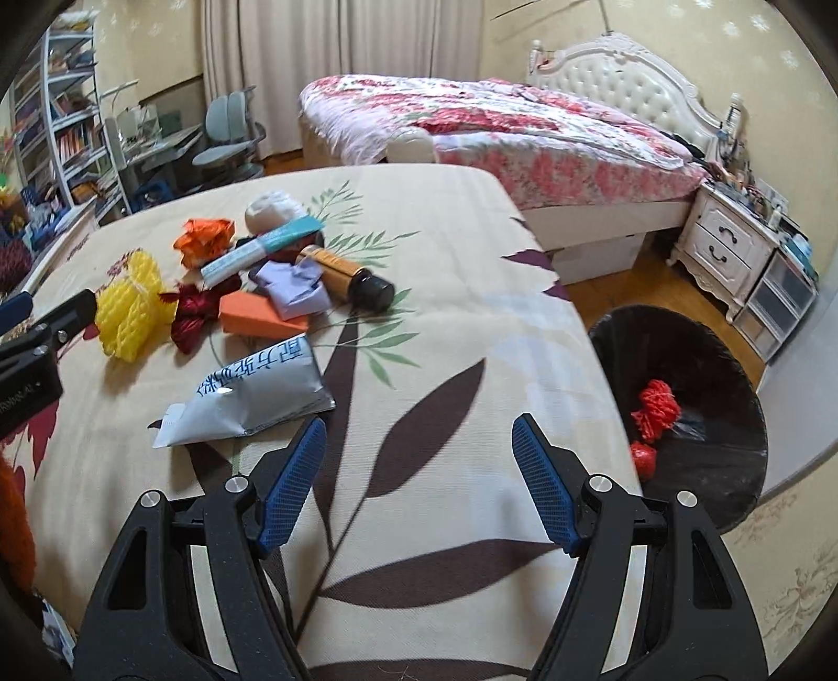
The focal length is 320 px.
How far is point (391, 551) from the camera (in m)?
0.108
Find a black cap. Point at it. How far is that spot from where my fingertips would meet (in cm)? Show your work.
Where the fingertips would meet: at (423, 427), depth ≈ 12.9 cm
Black cap: at (373, 294), depth ≈ 18.1 cm
Forward = object depth − fingertip depth = 18.1 − 12.9 = 5.2 cm
Right of the fingertips ≈ -2.8 cm
Down from the fingertips ≈ -6.1 cm
Straight-line distance = √(forward² + right² + down²) = √(5.2² + (-2.8)² + (-6.1)²) = 8.5 cm
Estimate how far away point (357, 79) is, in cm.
148.7
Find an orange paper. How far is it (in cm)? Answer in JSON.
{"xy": [205, 240], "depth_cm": 20.5}
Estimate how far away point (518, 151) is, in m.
0.647
